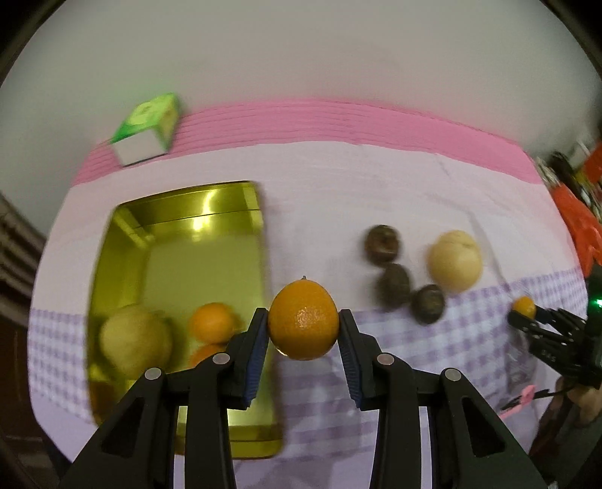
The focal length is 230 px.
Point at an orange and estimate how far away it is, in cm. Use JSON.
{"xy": [304, 316], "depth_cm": 9.9}
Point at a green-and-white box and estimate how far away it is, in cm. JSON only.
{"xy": [143, 136], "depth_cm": 25.1}
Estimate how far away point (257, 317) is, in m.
0.104
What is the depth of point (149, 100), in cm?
28.1
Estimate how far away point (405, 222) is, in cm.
25.1
